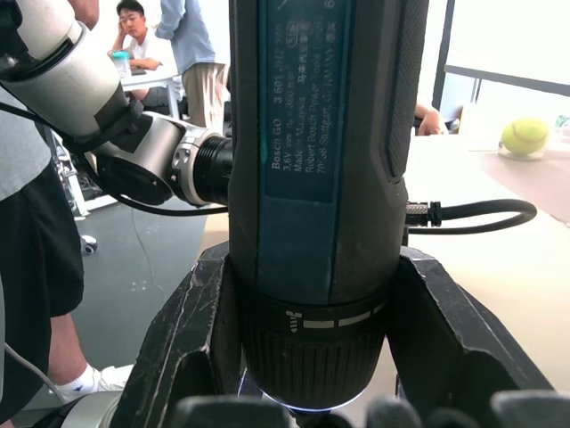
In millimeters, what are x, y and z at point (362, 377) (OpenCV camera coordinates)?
(20, 42, 86)

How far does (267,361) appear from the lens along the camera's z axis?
83mm

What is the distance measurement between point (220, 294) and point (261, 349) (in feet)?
0.077

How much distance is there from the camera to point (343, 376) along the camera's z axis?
81mm

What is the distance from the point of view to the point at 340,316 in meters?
0.072

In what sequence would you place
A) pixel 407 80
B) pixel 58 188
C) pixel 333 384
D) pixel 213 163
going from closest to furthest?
pixel 407 80 → pixel 333 384 → pixel 213 163 → pixel 58 188

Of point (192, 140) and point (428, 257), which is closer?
point (428, 257)

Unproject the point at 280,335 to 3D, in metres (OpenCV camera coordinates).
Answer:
(-0.001, 0.028, 0.076)

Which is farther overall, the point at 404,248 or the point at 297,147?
the point at 404,248

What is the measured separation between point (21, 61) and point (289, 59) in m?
0.222

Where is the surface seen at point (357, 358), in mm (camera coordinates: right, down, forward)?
(17, 34, 80)

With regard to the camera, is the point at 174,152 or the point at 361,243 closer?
the point at 361,243

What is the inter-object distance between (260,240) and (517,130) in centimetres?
61.4

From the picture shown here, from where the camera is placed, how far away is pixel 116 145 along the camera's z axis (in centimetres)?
26.7

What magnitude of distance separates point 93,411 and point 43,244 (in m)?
0.470

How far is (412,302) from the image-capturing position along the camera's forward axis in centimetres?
7.2

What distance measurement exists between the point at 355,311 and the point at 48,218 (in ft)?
2.479

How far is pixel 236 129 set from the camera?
2.66 inches

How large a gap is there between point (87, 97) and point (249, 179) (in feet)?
0.731

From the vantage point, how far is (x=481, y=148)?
0.600m

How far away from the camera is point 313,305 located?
7.0 cm

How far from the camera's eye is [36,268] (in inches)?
25.39

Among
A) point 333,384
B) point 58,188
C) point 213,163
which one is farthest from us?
point 58,188
